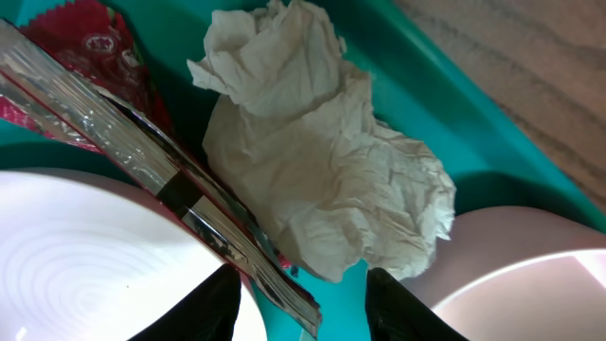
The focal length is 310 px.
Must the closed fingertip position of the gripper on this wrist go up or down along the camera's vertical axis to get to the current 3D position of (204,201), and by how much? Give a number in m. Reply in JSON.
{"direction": "up", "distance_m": 0.025}

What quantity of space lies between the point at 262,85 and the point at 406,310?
0.229 feet

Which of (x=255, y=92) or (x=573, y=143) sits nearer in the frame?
(x=255, y=92)

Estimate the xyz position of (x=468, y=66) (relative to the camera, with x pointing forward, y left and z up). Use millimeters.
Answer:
(120, -64, 41)

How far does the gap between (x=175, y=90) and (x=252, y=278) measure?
0.255ft

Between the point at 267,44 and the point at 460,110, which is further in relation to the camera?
the point at 460,110

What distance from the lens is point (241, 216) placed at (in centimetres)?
10.0

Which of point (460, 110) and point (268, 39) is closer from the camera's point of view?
point (268, 39)

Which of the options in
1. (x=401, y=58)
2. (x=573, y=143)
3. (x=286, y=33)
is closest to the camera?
(x=286, y=33)

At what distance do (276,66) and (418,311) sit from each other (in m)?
0.073

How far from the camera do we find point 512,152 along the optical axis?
0.122m

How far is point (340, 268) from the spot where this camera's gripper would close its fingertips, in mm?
14

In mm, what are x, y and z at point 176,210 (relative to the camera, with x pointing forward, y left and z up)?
(89, 37, -11)

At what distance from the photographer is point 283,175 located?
98mm

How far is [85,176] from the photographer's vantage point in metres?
0.120

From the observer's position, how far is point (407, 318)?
0.063 m

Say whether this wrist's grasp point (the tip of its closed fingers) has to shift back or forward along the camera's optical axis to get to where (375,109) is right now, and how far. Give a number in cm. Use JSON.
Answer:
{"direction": "forward", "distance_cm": 2.7}

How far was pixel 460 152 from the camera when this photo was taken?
13.1cm

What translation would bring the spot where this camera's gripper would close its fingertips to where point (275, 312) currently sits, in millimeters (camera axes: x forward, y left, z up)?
(78, 15, -45)

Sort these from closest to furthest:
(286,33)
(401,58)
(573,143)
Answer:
(286,33)
(401,58)
(573,143)

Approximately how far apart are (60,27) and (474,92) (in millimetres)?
140

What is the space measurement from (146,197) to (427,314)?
0.360 feet

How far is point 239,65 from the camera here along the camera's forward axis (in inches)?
3.46

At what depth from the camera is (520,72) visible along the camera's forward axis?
12.0 centimetres

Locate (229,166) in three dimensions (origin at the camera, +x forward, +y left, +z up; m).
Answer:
(0.102, 0.025, 0.002)

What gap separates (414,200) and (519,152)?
0.055 meters

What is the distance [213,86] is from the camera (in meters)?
0.091
